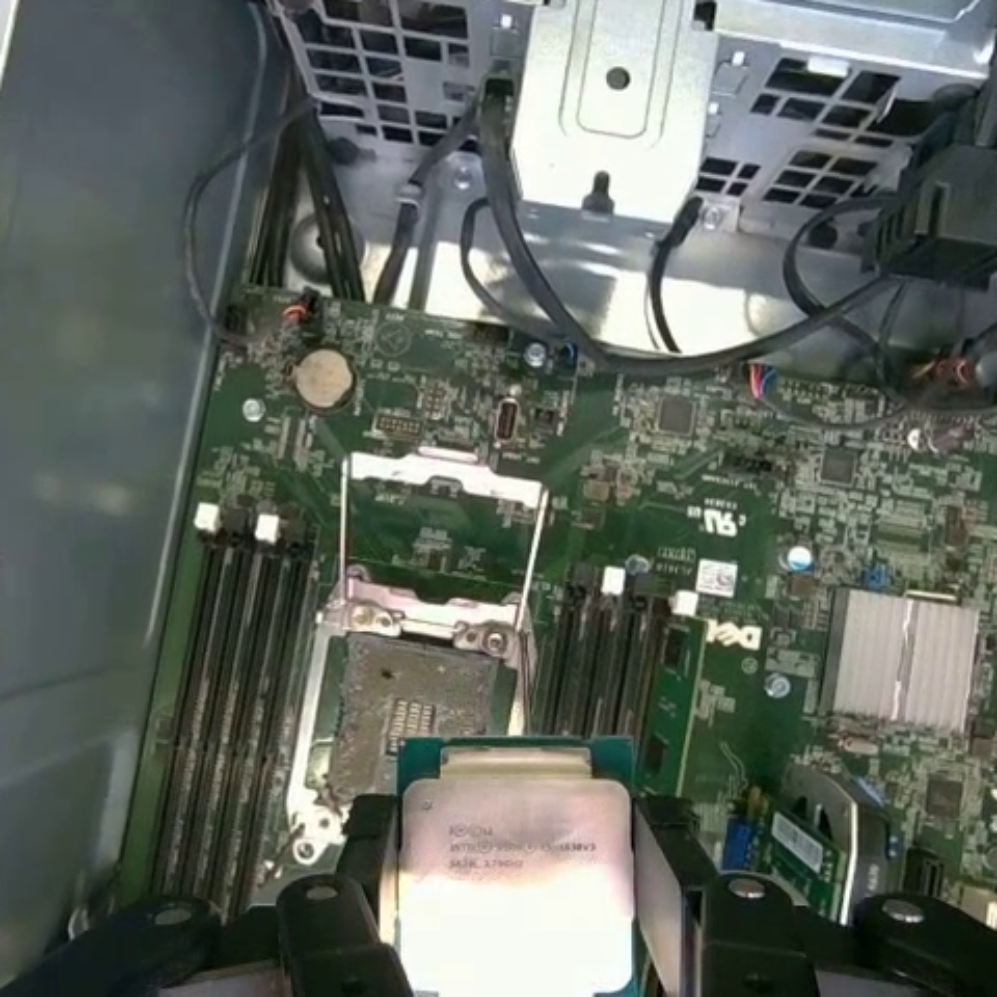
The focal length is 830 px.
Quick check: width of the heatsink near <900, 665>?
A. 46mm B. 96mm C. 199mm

A

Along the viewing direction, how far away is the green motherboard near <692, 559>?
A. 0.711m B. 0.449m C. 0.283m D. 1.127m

C

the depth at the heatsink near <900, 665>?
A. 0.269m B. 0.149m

A

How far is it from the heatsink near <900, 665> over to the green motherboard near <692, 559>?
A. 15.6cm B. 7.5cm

B

